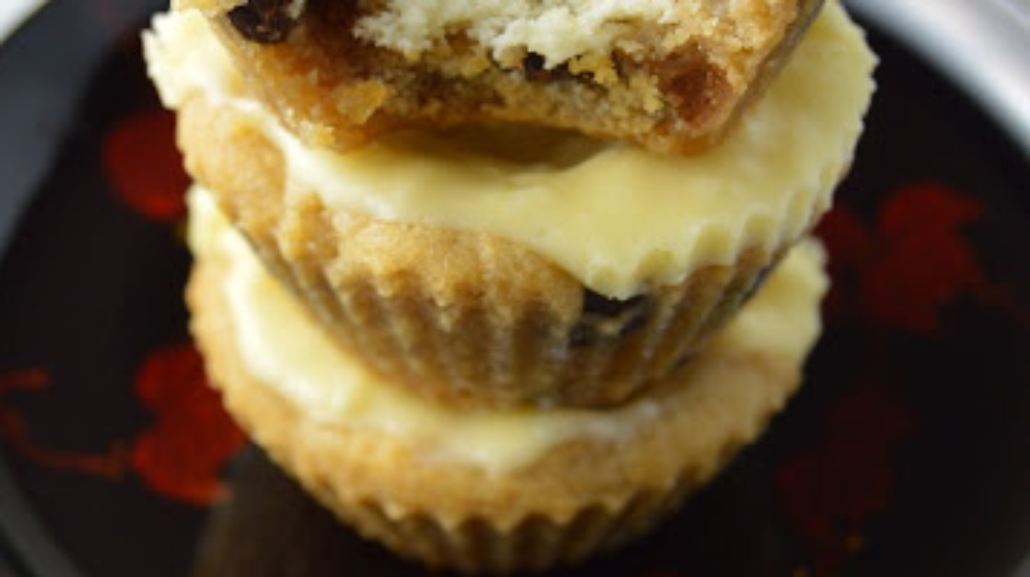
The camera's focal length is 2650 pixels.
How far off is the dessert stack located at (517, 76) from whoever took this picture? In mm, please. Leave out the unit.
245

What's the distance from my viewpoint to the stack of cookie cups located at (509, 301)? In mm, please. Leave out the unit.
254

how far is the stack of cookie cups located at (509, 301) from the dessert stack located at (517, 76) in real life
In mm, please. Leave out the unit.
23

